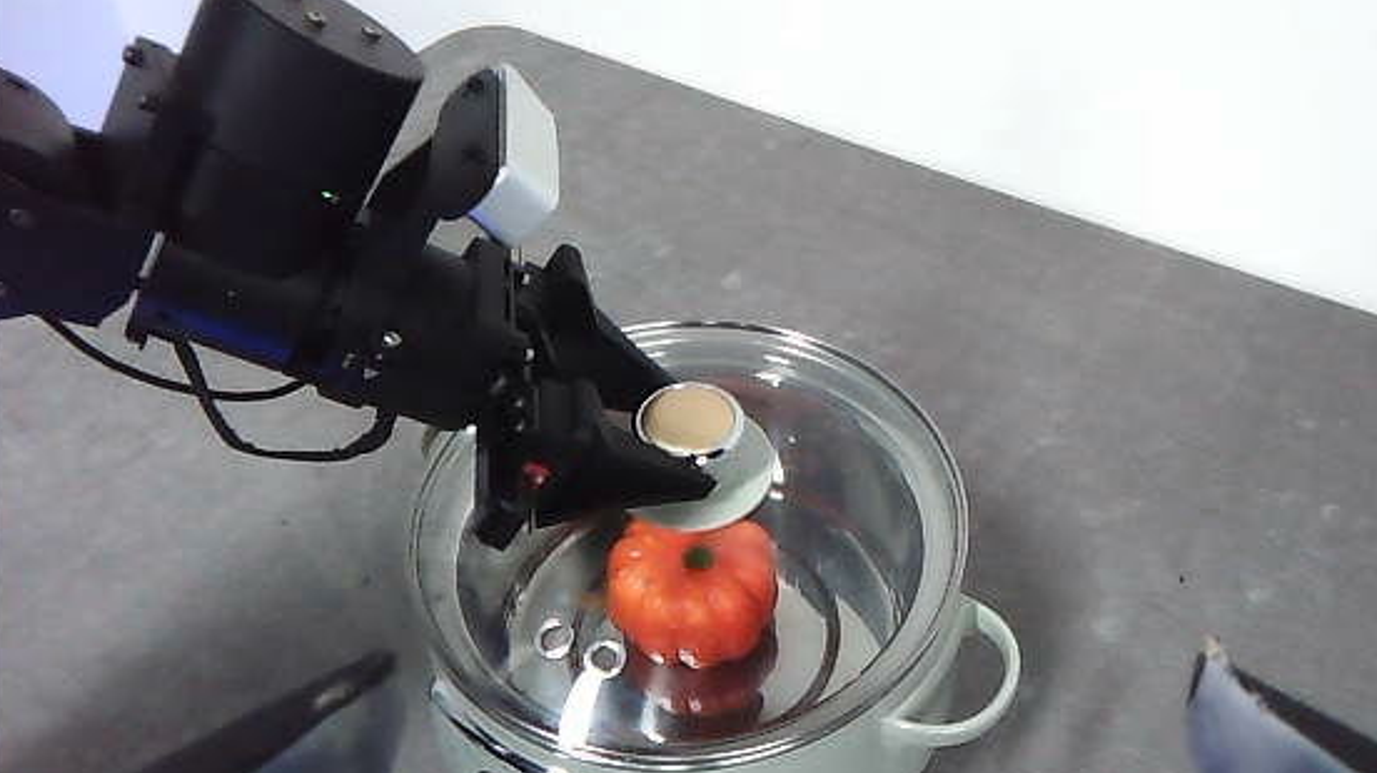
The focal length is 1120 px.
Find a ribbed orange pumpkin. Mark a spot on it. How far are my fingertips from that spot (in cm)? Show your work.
Where the fingertips would meet: pixel (799, 681), depth ≈ 13.4 cm
Ribbed orange pumpkin: pixel (692, 584), depth ≈ 51.1 cm
Forward = object depth − fingertip depth = 51.1 − 13.4 = 37.7 cm
Right of the fingertips ≈ -4.9 cm
Down from the fingertips ≈ 2.9 cm
Total distance = √(forward² + right² + down²) = √(37.7² + (-4.9)² + 2.9²) = 38.1 cm
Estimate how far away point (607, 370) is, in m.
0.455
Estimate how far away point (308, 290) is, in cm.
35.3
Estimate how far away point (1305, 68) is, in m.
0.712
